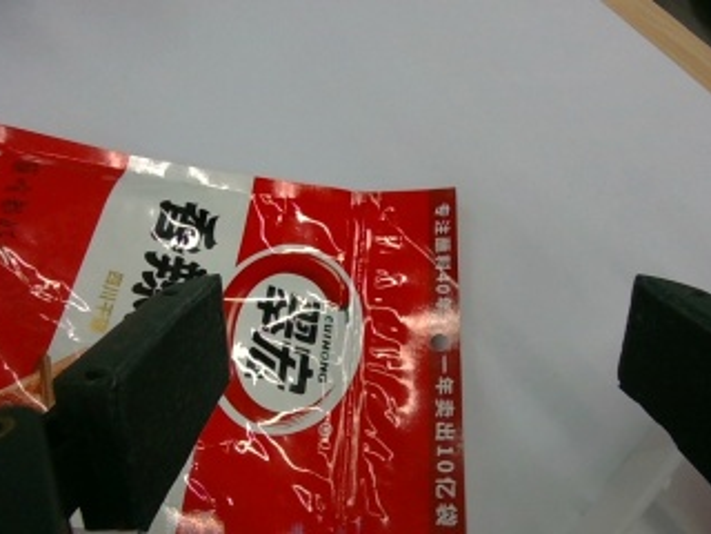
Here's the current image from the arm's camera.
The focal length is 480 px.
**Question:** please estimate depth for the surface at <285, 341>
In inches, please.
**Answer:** 8.2 inches

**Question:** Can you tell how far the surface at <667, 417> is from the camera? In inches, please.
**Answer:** 3.1 inches

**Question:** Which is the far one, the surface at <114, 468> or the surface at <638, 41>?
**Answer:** the surface at <638, 41>

